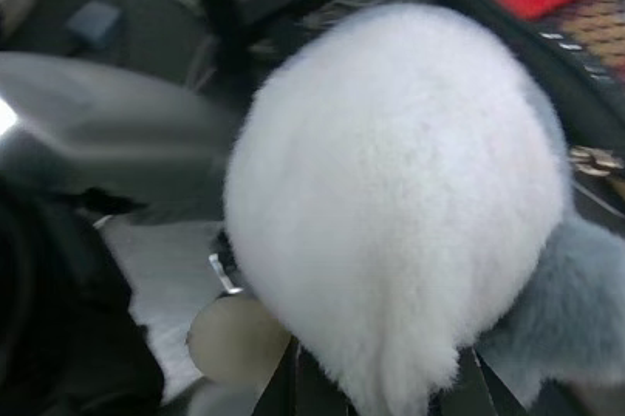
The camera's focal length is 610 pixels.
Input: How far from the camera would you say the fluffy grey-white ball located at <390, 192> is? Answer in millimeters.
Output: 65 mm
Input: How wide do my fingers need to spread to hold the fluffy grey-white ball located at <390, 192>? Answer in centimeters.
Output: 4.5 cm
